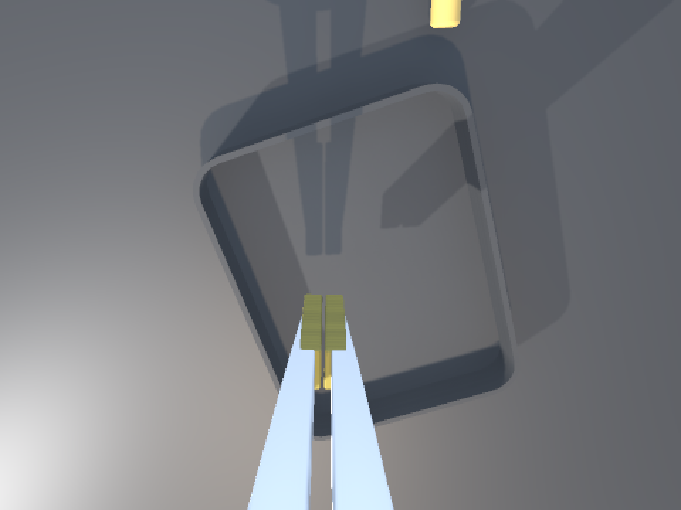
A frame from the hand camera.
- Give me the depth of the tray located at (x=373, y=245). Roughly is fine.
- 179 millimeters.
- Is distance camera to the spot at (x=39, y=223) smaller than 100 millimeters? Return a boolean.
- False
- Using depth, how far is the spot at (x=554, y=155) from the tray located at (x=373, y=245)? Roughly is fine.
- 75 millimeters.
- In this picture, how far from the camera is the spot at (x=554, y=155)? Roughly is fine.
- 176 millimeters.
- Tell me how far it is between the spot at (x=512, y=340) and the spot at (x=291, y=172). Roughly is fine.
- 108 millimeters.
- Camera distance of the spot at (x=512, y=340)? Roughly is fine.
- 184 millimeters.
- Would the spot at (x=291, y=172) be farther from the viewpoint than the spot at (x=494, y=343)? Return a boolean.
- False
